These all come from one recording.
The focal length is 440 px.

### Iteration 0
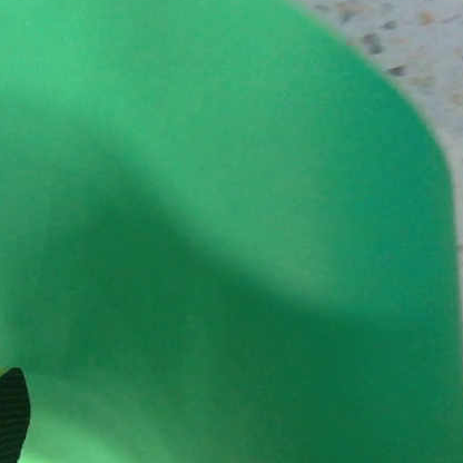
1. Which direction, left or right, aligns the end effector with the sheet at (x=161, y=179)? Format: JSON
{"value": "left"}

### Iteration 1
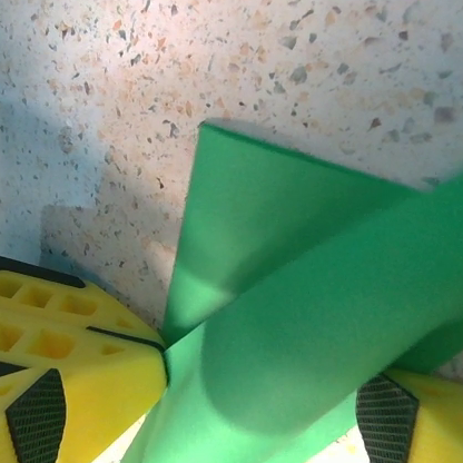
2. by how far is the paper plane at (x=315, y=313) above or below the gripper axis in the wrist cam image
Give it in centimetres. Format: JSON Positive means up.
{"up_cm": 2.3}
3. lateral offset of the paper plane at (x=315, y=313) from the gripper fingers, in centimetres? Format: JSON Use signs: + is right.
{"right_cm": 1.9}

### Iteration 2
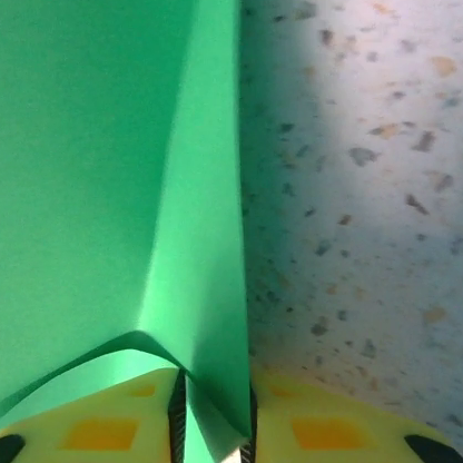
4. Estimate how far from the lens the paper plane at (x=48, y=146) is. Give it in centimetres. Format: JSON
{"value_cm": 8.0}
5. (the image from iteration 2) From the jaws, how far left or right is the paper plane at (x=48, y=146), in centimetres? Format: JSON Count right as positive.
{"right_cm": -3.0}
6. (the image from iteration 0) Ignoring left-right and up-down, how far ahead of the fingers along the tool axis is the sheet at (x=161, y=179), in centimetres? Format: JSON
{"value_cm": 2.3}
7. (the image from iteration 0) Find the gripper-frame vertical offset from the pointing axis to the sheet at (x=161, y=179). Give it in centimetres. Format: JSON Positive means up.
{"up_cm": 3.9}
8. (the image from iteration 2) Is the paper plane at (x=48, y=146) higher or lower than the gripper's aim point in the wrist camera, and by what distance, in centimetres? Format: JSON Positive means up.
{"up_cm": 5.0}
